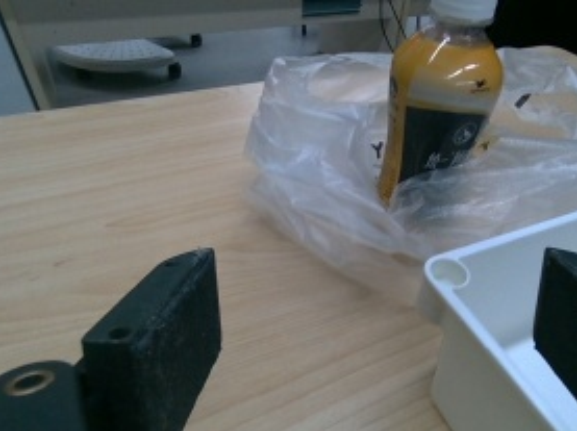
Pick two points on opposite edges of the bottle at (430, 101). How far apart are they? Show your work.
True size ~ 5.3 cm
Edge pixels: (389, 97), (493, 108)
Size in the image = sqrt((493 - 389)**2 + (108 - 97)**2) = 105 px
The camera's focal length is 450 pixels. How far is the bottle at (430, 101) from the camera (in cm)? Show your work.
Depth = focal length * true size / size in the image = 450 * 5.3 / 105 = 22.7 cm
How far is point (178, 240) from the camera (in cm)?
30.3
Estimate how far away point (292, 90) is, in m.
0.286
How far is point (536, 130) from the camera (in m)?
0.375
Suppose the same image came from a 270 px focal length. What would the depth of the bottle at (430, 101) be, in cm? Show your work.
Depth = focal length * true size / size in the image = 270 * 5.3 / 105 = 13.6 cm
